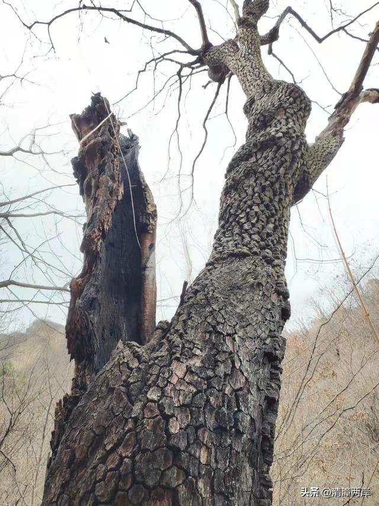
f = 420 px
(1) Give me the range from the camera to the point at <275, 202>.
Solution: It's 1.820 meters away.
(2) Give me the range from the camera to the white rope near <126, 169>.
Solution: It's 1.723 meters away.
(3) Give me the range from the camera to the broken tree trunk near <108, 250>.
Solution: It's 1.740 meters away.
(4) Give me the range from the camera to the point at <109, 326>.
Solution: It's 1.612 meters away.
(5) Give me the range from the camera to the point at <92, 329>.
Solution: It's 1.510 meters away.
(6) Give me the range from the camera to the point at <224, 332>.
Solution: It's 1.338 meters away.
